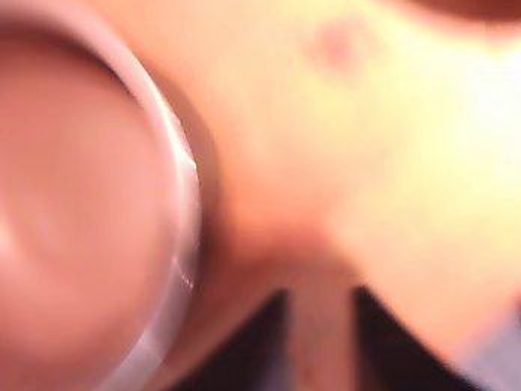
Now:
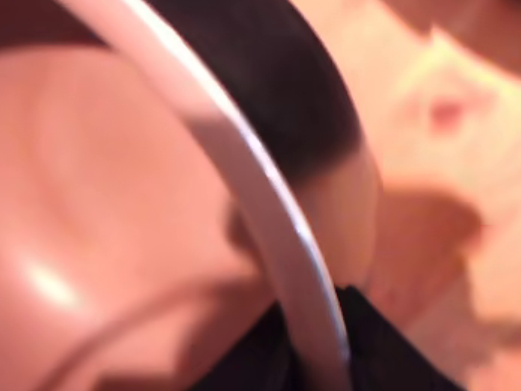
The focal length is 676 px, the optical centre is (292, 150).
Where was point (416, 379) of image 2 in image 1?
on the gripper
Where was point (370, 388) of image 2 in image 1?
on the gripper
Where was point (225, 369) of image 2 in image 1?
on the gripper
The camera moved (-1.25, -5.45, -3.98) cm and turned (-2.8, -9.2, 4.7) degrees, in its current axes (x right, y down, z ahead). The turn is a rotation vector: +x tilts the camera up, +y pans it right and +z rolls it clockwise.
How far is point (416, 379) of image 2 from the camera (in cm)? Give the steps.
Same point in image 1: it moves with the camera, so can't triangulate
Depth ≈ 9.3 cm
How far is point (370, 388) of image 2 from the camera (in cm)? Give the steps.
Same point in image 1: it moves with the camera, so can't triangulate
Depth ≈ 9.3 cm
